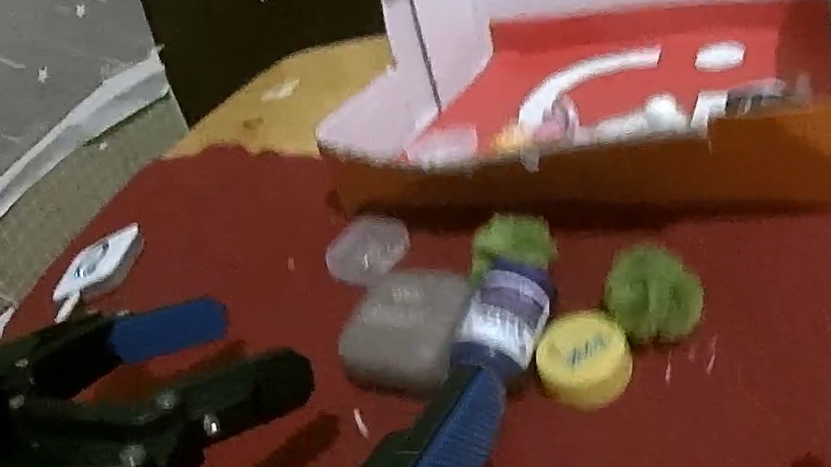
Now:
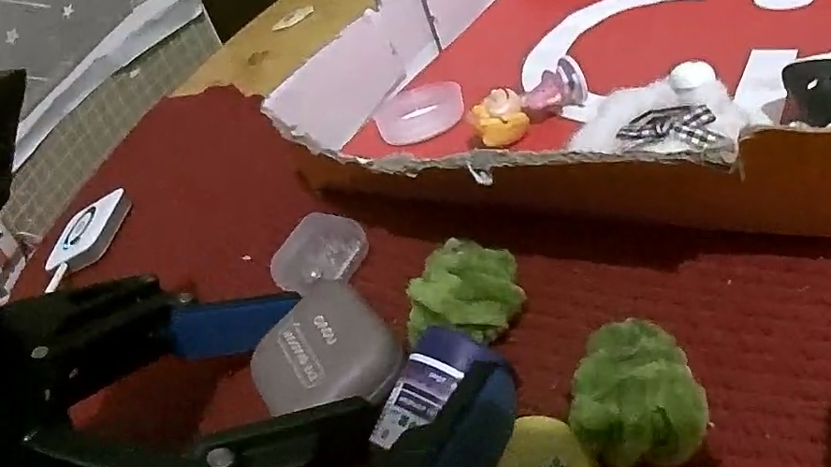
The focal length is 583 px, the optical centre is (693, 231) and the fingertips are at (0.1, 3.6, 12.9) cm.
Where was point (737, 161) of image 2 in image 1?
[707, 138]
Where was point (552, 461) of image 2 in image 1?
[595, 337]
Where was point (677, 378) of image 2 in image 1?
[681, 275]
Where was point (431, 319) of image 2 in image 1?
[494, 261]
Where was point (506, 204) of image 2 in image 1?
[529, 199]
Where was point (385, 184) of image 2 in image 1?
[432, 191]
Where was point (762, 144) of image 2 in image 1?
[722, 125]
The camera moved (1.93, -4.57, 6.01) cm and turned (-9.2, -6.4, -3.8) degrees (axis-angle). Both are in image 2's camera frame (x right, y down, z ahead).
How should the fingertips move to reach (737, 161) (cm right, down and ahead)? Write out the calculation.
Match in image 1: (707, 138)
Lens distortion: small
Corrected for the turn = (707, 138) rotated by (9.2, 6.4, 3.8) degrees = (784, 41)
Disparity in y = 41 - 161 = -120 px
Pixels from centre = 41 - 231 = -190 px
Depth = (focal length · move down - pixels from centre · move ahead) / disparity = (583 · (-4.57) - (-190) · 6.01) / (-120) = (-2664.31 - (-1141.9)) / (-120) = -1522.41 / (-120) = 12.7 cm
Right of the camera = (x - centre x) · depth / focal length = (737 - 693) · 12.7 / 583 = 1.0 cm
Down from the camera = (y - centre y) · depth / focal length = (161 - 231) · 12.7 / 583 = -1.5 cm
From the fingertips = (right, down, depth) - fingertips = (1.0, -1.5, 12.7) - (0.1, 3.6, 12.9) = (0.9, -5.1, -0.2) cm
If I closed now, would that point be between the fingertips? no
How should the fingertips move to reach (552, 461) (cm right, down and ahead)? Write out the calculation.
Match in image 1: (595, 337)
Lens distortion: large, but it has little effect on this depth
Corrected for the turn = (595, 337) rotated by (9.2, 6.4, 3.8) degrees = (659, 237)
Disparity in y = 237 - 461 = -224 px
Pixels from centre = 237 - 231 = 6 px
Depth = (focal length · move down - pixels from centre · move ahead) / disparity = (583 · (-4.57) - 6 · 6.01) / (-224) = (-2664.31 - 36.06) / (-224) = -2700.37 / (-224) = 12.1 cm
Right of the camera ≈ -3.2 cm
Down from the camera ≈ 5.2 cm
From the fingertips = (right, down, depth) - fingertips = (-3.2, 5.2, 12.1) - (0.1, 3.6, 12.9) = (-3.3, 1.6, -0.8) cm
If I closed now, would that point be between the fingertips? maybe
